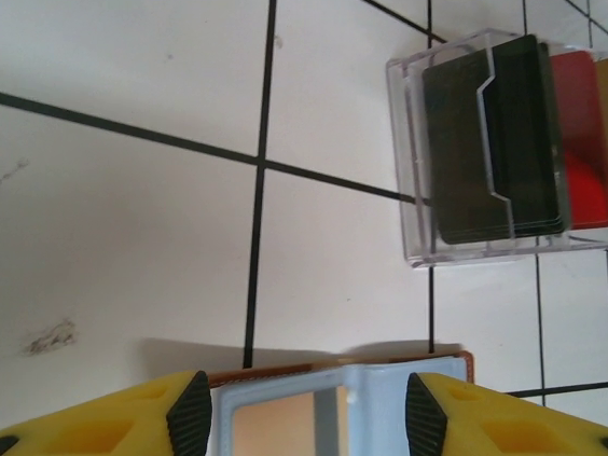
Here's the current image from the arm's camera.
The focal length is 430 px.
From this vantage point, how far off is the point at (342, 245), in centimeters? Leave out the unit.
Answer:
18.9
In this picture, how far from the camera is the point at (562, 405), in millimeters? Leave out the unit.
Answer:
267
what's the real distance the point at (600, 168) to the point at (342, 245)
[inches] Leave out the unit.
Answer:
5.2
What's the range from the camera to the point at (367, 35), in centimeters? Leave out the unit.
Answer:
21.6
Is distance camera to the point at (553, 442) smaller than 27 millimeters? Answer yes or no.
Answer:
No.
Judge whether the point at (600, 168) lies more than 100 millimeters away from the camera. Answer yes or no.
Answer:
Yes.
